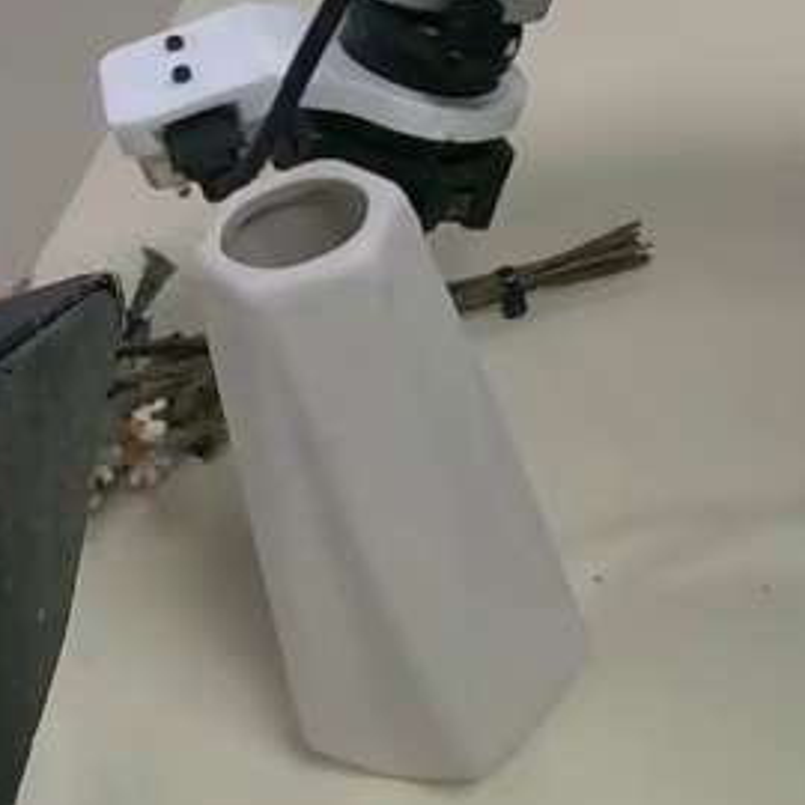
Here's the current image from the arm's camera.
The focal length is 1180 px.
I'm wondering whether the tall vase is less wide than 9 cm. yes
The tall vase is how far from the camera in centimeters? Looks like 25.4 cm.
